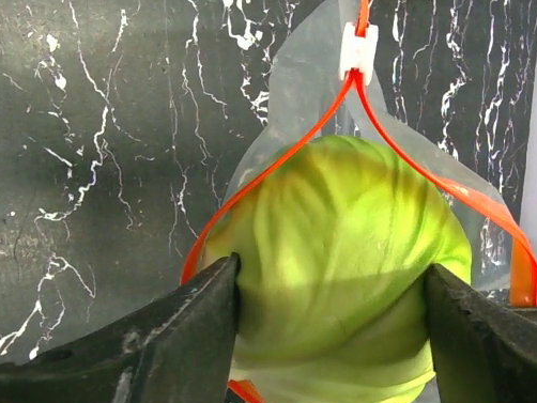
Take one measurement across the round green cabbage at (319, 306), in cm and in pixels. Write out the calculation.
True span ~ 8.3 cm
Edge pixels: (255, 384), (427, 179)
Apparent span = sqrt((427 - 255)**2 + (384 - 179)**2) = 268 px
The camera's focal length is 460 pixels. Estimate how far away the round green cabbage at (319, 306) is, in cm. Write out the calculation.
Depth = focal length * true span / apparent span = 460 * 8.3 / 268 = 14.2 cm
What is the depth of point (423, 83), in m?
0.518
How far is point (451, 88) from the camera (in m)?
0.561
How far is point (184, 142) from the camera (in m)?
0.333
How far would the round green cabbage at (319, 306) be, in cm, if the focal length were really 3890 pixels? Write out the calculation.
Depth = focal length * true span / apparent span = 3890 * 8.3 / 268 = 120.5 cm
